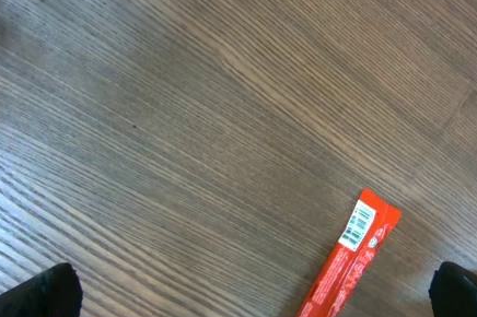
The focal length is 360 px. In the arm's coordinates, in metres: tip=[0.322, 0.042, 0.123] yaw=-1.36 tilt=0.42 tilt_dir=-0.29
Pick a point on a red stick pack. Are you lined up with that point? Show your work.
Red stick pack: at (374, 216)
Going straight down, the gripper lands at: (213, 189)
Gap right in the picture ≈ 0.113 m
Gap up in the picture ≈ -0.023 m
Picture right, in the arm's axes = (cos(yaw), sin(yaw)) = (cos(-1.36), sin(-1.36)) = (0.209, -0.978)
Picture up, in the arm's axes = (-sin(yaw), cos(yaw)) = (0.978, 0.209)
Move = gap right × picture right + gap up × picture up = 0.113 × (0.209, -0.978) + (-0.023) × (0.978, 0.209) = (0.001, -0.115) m
New position = tip + move = (0.322, 0.042) + (0.001, -0.115) = (0.323, -0.073) m
Distance to move = √(0.001² + (-0.115)²) = 0.115 m
Lined up (within 0.02 m)? 0.115 ≥ 0.02, so no
